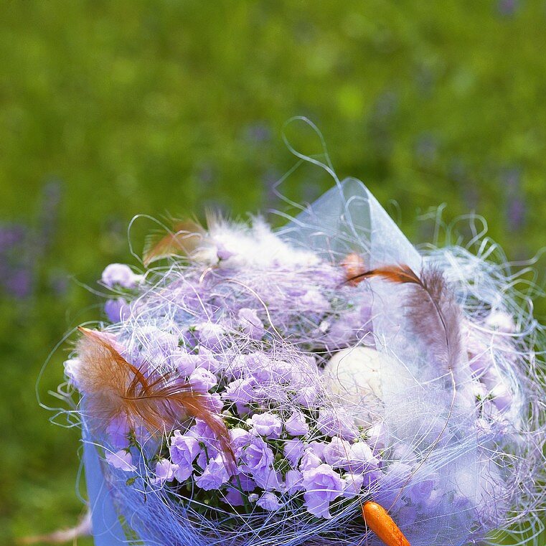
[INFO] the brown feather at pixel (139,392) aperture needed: 31 mm
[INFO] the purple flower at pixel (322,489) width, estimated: 21 mm
